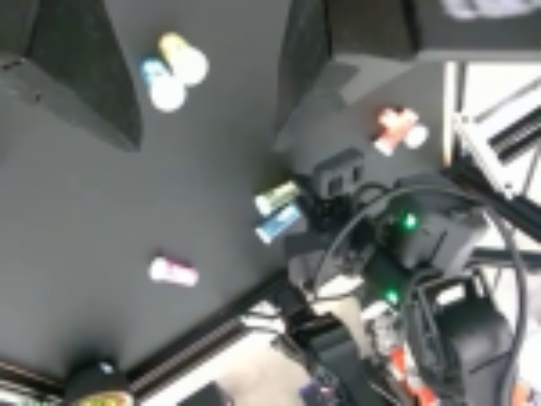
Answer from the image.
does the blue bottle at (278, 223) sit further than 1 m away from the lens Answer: nope
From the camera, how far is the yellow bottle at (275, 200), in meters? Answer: Roughly 0.472 m from the viewpoint.
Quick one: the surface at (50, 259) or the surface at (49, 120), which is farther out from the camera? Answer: The surface at (50, 259) lies farther out.
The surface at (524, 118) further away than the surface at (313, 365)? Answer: yep
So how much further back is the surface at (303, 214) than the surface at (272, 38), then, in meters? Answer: Approximately 0.107 m.
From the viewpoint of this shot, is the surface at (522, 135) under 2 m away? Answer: yep
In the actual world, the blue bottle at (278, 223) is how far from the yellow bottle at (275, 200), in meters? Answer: Roughly 0.046 m.
